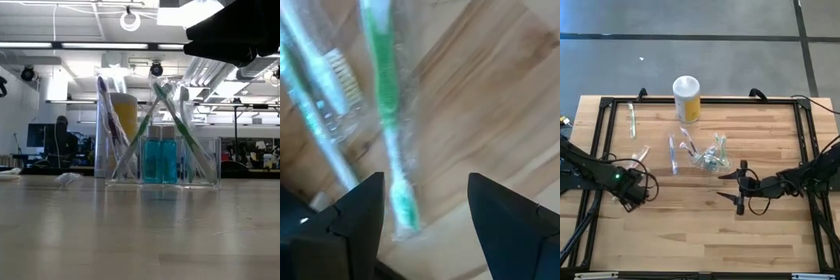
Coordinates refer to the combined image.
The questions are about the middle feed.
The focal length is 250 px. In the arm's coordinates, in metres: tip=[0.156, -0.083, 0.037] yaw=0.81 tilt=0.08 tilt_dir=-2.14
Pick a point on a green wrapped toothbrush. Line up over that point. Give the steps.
Green wrapped toothbrush: pixel (393, 148)
Where the gripper would land: (423, 145)
Gap right in the picture ~ -0.019 m
Gap up in the picture ~ -0.002 m
Picture right, in the arm's axes = (cos(yaw), sin(yaw)) = (cos(0.81), sin(0.81)) = (0.689, 0.724)
Picture up, in the arm's axes = (-sin(yaw), cos(yaw)) = (-0.724, 0.689)
Move = gap right * picture right + gap up * picture up = -0.019 * (0.689, 0.724) + (-0.002) * (-0.724, 0.689) = (-0.012, -0.015) m
Goal = tip + move = (0.156, -0.083) + (-0.012, -0.015) = (0.144, -0.098) m
Length of the move = sqrt((-0.012)**2 + (-0.015)**2) = 0.019 m
Already lined up (within 0.02 m)? 0.019 < 0.02, so yes
